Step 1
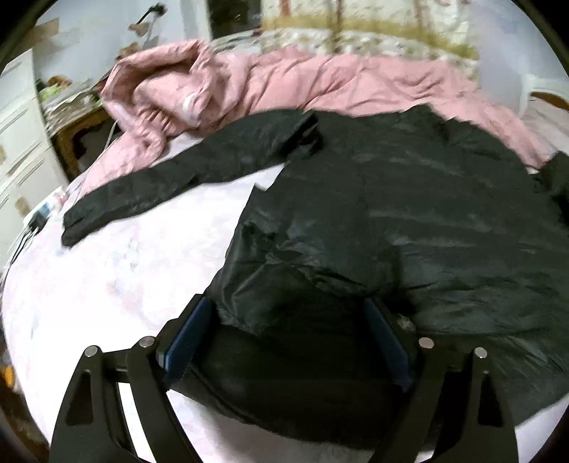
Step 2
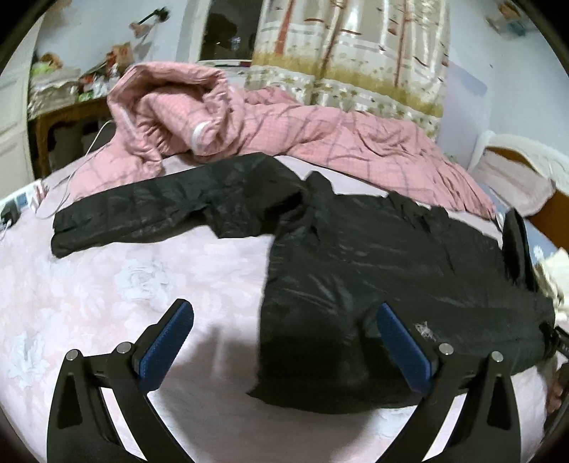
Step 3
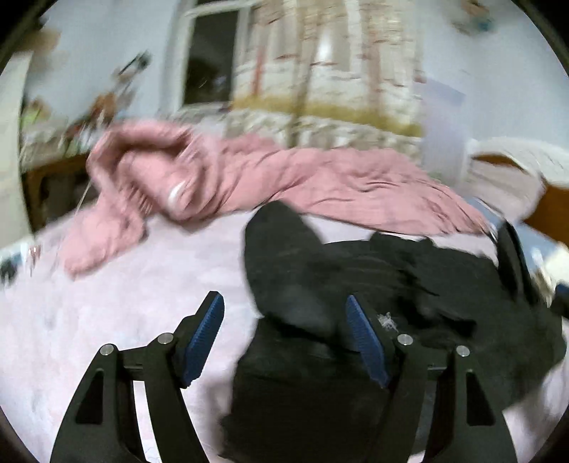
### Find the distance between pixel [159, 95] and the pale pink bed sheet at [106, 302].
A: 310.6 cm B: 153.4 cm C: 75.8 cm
B

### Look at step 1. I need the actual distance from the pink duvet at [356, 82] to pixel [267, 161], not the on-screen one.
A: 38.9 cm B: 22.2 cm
A

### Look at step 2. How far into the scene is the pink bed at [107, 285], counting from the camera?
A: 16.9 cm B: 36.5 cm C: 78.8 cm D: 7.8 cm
A

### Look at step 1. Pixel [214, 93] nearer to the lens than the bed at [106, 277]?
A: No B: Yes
A

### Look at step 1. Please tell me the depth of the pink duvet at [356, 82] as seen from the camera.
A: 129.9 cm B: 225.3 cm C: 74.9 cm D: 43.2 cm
D

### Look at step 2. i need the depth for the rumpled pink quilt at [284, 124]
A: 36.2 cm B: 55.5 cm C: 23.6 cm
B

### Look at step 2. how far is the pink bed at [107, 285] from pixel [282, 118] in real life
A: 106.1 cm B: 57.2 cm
B

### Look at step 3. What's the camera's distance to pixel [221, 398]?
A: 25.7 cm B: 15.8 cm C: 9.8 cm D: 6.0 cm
B

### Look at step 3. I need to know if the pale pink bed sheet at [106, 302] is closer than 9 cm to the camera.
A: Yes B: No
B

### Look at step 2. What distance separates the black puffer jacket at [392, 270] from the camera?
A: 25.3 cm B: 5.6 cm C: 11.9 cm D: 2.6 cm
A

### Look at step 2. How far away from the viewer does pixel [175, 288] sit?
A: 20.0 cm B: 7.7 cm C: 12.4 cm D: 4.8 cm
A

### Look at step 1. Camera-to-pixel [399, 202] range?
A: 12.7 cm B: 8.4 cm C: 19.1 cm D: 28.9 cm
C

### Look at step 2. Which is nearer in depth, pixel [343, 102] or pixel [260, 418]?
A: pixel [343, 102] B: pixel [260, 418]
B

